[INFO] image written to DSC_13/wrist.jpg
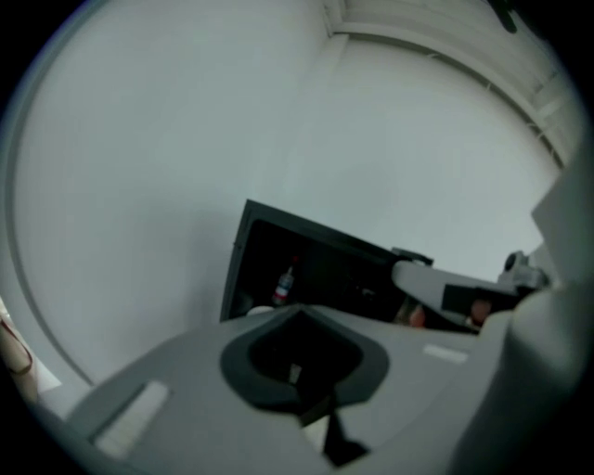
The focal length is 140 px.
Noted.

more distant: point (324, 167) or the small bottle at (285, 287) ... point (324, 167)
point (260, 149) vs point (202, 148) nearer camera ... point (202, 148)
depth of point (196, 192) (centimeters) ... 41.9
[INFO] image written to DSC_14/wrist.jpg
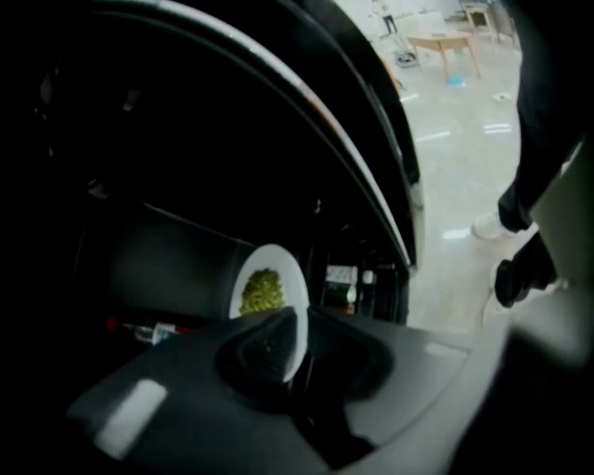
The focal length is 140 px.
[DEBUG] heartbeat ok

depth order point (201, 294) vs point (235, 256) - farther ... point (235, 256)
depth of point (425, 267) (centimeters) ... 47.1
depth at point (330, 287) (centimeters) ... 45.6
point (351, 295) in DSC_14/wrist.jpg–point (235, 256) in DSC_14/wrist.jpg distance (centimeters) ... 35.5
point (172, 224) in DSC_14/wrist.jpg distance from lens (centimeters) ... 22.6
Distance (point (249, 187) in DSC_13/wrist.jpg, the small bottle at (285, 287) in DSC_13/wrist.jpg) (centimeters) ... 50.2
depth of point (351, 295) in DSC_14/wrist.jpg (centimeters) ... 40.4
